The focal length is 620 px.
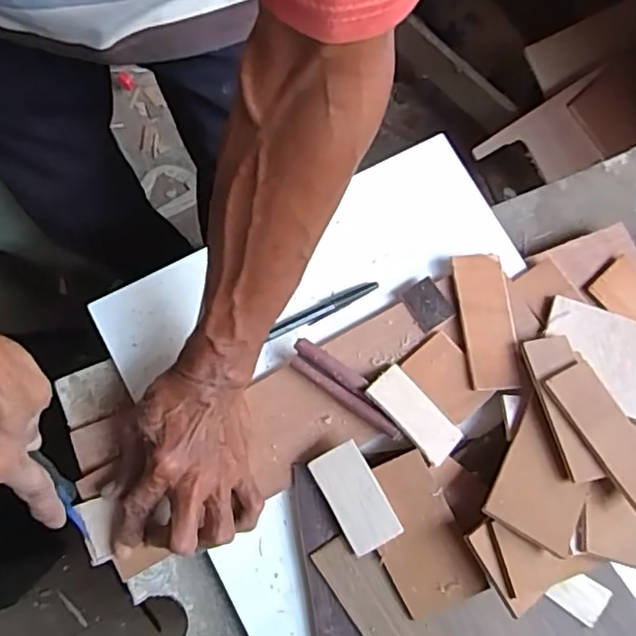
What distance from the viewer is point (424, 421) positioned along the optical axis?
0.465m

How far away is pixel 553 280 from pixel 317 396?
0.220 m

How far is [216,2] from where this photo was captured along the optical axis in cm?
47.6

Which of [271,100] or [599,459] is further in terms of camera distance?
[599,459]

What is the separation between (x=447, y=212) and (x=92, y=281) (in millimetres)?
780

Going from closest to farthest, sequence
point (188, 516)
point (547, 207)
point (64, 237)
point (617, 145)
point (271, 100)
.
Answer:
point (271, 100) < point (188, 516) < point (547, 207) < point (64, 237) < point (617, 145)

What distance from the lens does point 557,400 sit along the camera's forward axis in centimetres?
45.7

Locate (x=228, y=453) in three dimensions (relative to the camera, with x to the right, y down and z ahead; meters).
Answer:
(-0.064, 0.098, 0.433)

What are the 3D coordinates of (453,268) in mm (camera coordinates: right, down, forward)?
(109, -38, 507)

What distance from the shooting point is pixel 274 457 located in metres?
0.465

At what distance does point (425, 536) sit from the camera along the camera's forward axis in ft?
1.443

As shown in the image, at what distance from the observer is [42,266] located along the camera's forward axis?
108.2cm

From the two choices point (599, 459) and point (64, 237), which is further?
point (64, 237)

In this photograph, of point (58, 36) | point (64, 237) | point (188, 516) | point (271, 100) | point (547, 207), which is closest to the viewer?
point (271, 100)

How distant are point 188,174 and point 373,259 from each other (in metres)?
0.768

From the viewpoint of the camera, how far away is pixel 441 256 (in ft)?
1.715

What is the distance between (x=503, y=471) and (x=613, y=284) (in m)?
0.193

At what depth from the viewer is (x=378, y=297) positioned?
511 millimetres

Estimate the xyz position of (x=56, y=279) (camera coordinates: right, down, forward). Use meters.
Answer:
(-0.466, -0.066, 1.092)

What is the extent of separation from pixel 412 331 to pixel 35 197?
1.480 feet

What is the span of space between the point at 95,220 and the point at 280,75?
474 millimetres

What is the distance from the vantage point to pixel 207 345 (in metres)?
0.412
